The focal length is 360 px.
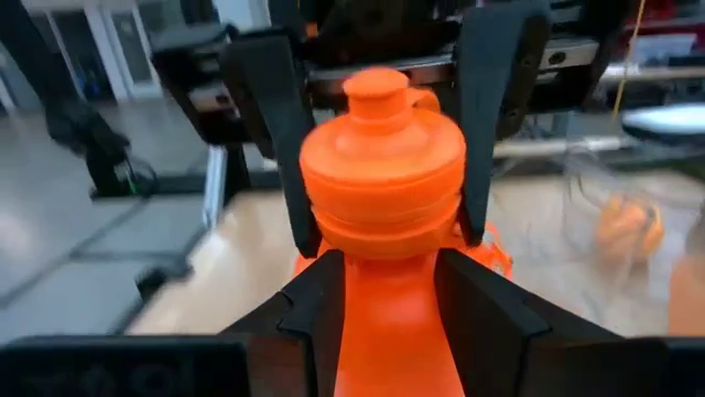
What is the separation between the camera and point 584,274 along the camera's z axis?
1.048 ft

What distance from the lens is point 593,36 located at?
139 millimetres

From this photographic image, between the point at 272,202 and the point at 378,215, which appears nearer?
the point at 378,215

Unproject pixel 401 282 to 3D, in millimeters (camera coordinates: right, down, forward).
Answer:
(13, 22, 96)

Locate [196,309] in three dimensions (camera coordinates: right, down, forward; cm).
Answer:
(-14.0, 9.7, 31.6)

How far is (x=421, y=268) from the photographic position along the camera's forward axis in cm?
9.7

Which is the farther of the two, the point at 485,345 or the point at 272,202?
the point at 272,202

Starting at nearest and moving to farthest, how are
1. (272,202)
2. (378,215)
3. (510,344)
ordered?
(510,344) → (378,215) → (272,202)

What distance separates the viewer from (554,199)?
43.6 centimetres

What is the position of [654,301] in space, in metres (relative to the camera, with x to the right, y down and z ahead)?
(0.244, 0.082, 0.287)

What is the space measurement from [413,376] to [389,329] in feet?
0.05

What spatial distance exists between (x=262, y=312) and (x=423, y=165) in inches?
1.83

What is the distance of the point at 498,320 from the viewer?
0.07 metres

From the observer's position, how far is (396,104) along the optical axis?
85mm

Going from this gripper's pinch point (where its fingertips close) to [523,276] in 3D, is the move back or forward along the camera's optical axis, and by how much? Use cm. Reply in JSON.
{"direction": "forward", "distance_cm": 21.4}

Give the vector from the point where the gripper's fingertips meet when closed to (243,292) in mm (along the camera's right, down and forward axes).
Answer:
(-113, 67, 221)

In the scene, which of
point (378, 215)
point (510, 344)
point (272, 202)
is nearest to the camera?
point (510, 344)

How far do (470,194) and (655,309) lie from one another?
281mm

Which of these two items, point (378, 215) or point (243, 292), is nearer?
point (378, 215)

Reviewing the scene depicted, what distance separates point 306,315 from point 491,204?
1.343 feet

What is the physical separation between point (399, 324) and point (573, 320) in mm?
44

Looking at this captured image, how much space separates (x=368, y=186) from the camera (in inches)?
3.20

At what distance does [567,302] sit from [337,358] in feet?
0.91

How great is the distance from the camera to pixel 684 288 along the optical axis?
26.0 cm

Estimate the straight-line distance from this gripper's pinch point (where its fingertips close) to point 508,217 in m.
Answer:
0.34

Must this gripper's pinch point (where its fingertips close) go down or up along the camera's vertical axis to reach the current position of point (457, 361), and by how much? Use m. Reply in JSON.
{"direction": "down", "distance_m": 0.021}

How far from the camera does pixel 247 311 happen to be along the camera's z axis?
309 millimetres
